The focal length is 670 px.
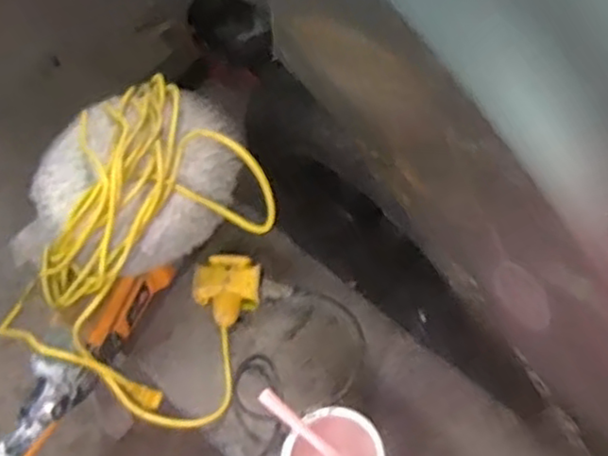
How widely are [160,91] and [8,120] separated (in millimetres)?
1145

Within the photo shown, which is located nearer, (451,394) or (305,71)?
(305,71)

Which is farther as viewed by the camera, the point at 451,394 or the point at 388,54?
the point at 451,394

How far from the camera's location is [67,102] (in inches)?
72.37

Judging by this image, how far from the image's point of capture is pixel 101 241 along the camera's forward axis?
716 mm

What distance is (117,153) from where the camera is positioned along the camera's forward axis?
2.433ft

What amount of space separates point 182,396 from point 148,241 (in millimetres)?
196

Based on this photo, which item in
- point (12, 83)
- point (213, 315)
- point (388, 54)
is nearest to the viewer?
point (388, 54)

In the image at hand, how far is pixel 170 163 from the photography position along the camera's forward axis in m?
0.75

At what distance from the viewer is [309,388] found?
789mm

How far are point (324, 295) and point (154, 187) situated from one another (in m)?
0.24

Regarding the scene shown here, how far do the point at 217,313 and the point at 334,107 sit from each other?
0.987 ft

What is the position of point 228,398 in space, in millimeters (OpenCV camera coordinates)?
(-84, 196, 791)

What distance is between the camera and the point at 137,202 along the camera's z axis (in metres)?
0.73

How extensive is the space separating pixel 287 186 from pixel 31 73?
0.92 meters

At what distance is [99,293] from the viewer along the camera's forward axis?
2.403 feet

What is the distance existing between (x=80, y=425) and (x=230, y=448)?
760 mm

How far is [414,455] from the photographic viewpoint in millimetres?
759

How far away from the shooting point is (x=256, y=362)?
0.80 m

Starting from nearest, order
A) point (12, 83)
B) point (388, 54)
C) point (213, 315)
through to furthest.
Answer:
point (388, 54) < point (213, 315) < point (12, 83)

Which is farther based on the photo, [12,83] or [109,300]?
[12,83]

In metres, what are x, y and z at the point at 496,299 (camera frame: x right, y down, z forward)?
(0.192, 0.071, 0.658)

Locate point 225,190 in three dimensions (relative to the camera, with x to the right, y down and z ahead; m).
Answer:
(-0.085, -0.042, 0.749)
